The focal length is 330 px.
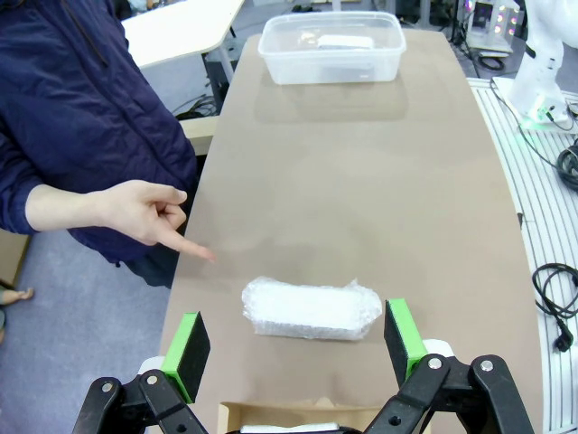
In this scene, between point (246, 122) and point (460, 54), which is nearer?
point (246, 122)

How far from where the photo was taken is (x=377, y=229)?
1.707 feet

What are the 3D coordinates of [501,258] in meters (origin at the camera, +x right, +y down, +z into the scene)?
(0.344, 0.058, 0.459)

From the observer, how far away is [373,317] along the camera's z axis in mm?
372

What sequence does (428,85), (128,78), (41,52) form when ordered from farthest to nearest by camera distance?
(428,85) → (128,78) → (41,52)

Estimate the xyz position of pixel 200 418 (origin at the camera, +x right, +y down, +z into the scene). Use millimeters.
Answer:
(-132, 285, 407)

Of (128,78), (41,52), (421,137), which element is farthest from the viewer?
(421,137)

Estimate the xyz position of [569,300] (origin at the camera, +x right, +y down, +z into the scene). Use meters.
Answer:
(0.596, 0.168, 0.507)

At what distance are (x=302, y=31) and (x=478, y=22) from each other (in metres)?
2.37

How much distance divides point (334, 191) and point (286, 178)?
0.09m

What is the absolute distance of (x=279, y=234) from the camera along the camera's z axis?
541 mm

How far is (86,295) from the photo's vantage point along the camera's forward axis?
5.311 feet

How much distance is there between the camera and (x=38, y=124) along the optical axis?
0.38 meters

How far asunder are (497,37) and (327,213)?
9.270 ft

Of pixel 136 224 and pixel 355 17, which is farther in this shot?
pixel 355 17

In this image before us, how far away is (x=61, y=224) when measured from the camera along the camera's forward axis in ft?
1.31

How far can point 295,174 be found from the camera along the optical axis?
0.60m

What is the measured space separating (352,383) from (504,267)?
303 millimetres

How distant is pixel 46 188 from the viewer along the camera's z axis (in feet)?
1.35

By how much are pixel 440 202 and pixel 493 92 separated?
24.48 inches

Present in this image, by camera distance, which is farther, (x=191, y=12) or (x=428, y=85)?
(x=191, y=12)

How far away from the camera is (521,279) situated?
43.4 cm

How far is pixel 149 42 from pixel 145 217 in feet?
3.38
